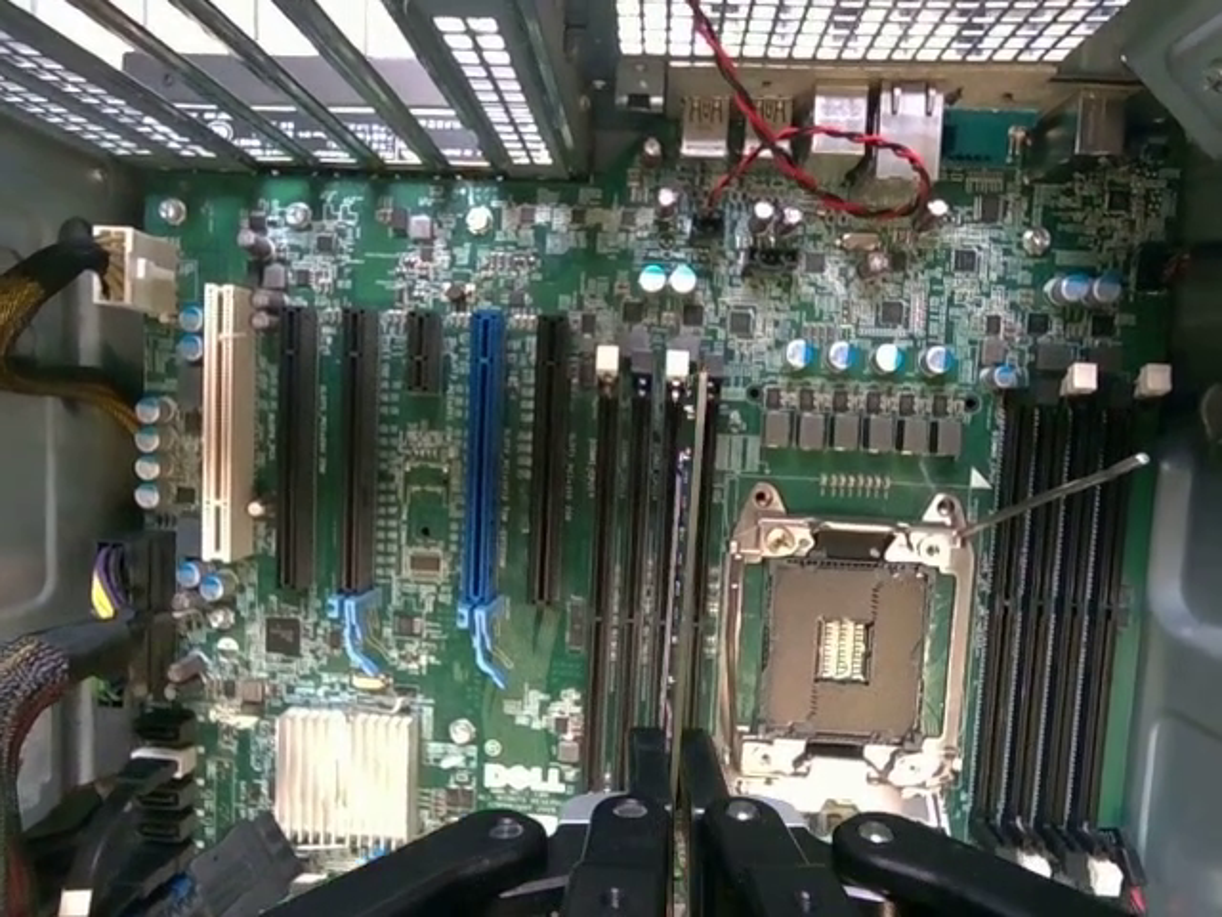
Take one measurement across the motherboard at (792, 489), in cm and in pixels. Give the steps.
Physical span ≈ 31.8 cm
Opposite edges: (142, 505), (1148, 481)
Span in pixels = √((1148 − 142)² + (505 − 481)²) = 1006 px
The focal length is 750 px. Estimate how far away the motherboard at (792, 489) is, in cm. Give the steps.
Depth = focal length × physical span / span in pixels = 750 × 31.8 / 1006 = 23.7 cm
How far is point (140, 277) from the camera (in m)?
0.225
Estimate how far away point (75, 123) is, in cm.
20.3
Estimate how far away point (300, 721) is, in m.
0.241
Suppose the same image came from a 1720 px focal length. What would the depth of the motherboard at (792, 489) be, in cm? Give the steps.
Depth = focal length × physical span / span in pixels = 1720 × 31.8 / 1006 = 54.4 cm
